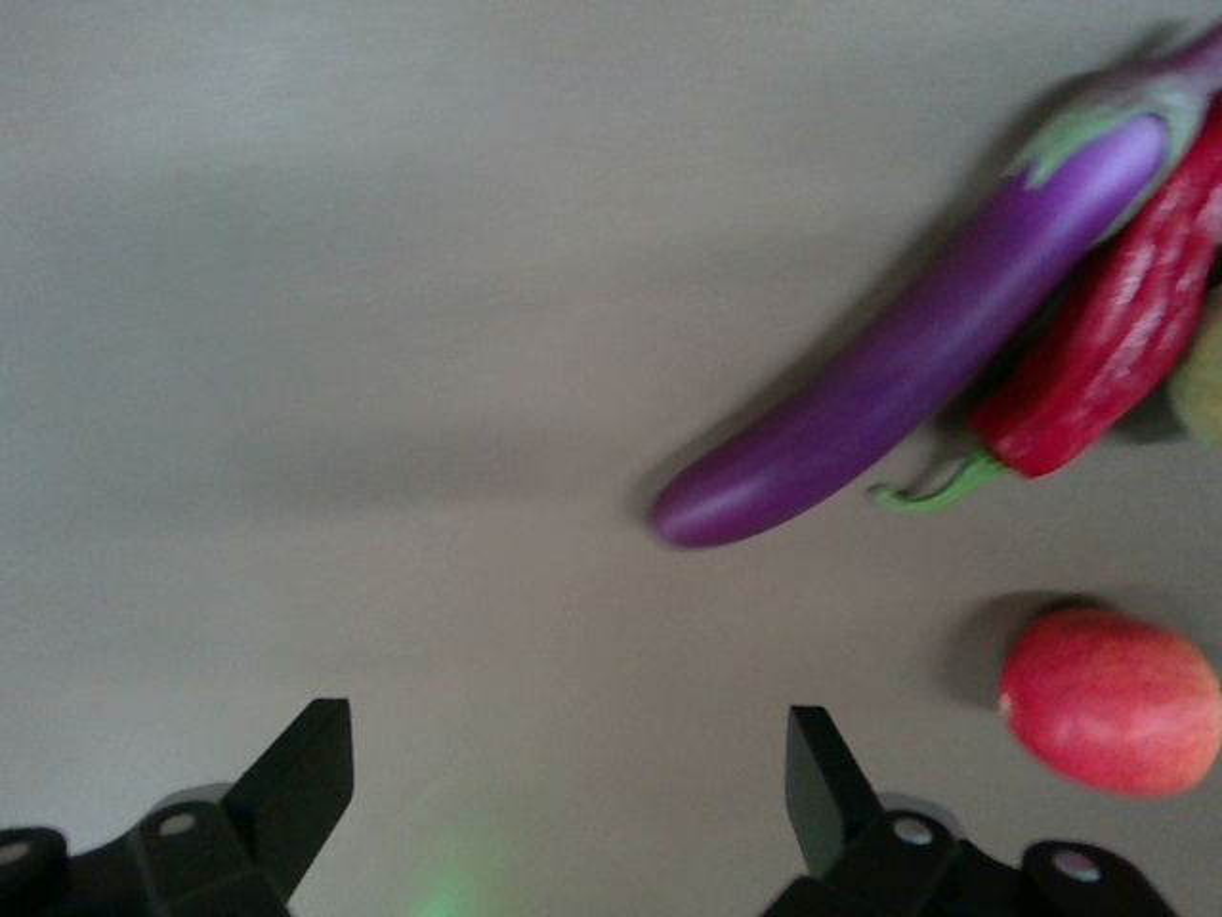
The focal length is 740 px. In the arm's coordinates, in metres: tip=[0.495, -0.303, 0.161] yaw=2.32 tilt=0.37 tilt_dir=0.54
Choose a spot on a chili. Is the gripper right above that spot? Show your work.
Chili: pixel (1100, 341)
Going straight down, the gripper lands at: (622, 444)
Offset right in the picture: about 0.163 m
Offset up in the picture: about 0.056 m
Picture right, in the arm's axes = (cos(yaw), sin(yaw)) = (cos(2.32), sin(2.32)) = (-0.681, 0.732)
Picture up, in the arm's axes = (-sin(yaw), cos(yaw)) = (-0.732, -0.681)
Move = offset right * picture right + offset up * picture up = 0.163 * (-0.681, 0.732) + 0.056 * (-0.732, -0.681) = (-0.152, 0.081) m
Target = tip + move = (0.495, -0.303) + (-0.152, 0.081) = (0.343, -0.222) m
Length of the move = sqrt((-0.152)^2 + 0.081^2) = 0.172 m
Lined up (within 0.02 m)? 0.172 >= 0.02, so no
